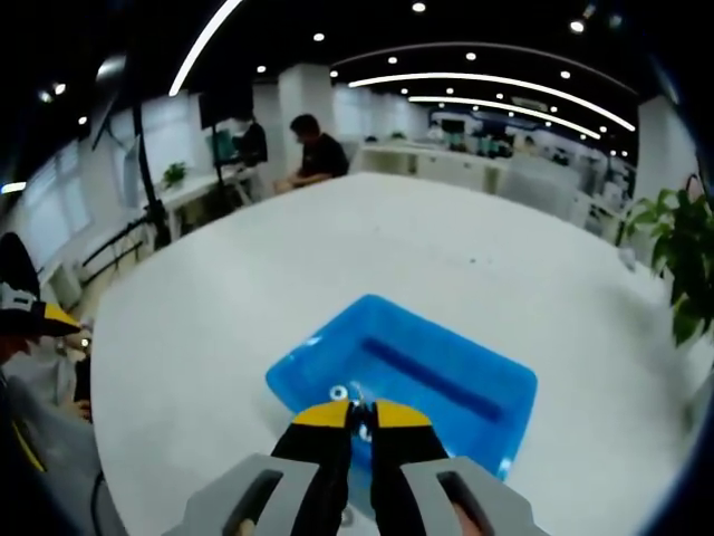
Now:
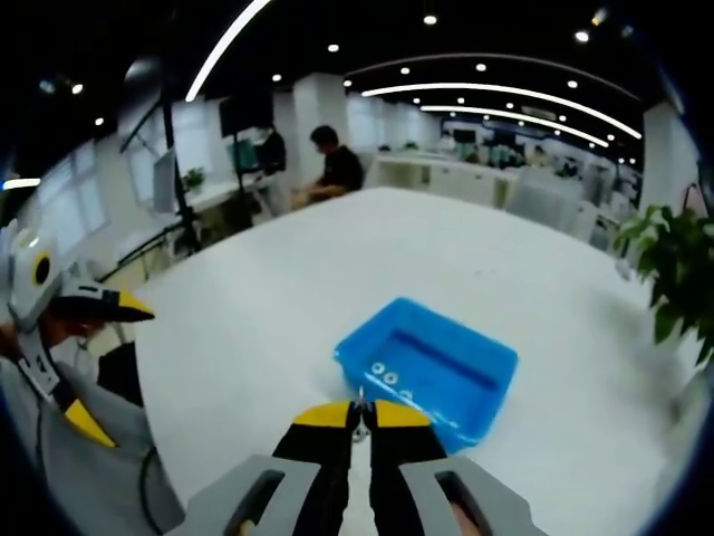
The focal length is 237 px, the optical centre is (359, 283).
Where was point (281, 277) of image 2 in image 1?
[239, 272]
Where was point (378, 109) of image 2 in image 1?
[365, 100]
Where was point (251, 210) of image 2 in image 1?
[234, 203]
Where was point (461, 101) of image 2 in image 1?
[450, 91]
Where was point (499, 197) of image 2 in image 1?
[489, 185]
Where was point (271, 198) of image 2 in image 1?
[253, 189]
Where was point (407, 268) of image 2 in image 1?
[386, 257]
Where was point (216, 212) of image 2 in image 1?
[199, 207]
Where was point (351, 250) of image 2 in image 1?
[322, 238]
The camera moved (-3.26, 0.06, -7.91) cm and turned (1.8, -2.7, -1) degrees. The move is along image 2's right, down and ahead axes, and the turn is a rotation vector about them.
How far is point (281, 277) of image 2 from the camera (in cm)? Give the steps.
Same point in image 1: (239, 272)
Lens distortion: too large to triangulate
Estimated depth: about 46.3 cm
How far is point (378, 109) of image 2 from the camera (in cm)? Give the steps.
Same point in image 1: (365, 100)
Lens distortion: too large to triangulate
Estimated depth: about 433.0 cm
